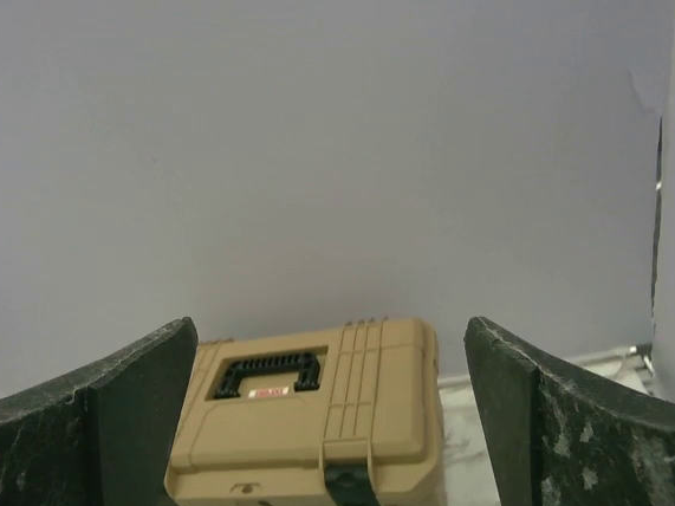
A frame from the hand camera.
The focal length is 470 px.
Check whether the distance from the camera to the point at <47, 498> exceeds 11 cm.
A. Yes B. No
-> B
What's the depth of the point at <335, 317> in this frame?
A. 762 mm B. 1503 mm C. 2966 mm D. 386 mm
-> A
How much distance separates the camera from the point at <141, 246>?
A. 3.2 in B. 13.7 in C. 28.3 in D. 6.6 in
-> C
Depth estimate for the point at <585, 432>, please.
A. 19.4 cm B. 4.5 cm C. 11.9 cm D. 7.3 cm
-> D
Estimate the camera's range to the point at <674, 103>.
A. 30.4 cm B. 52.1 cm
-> B
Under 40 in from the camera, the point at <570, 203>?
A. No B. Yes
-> B
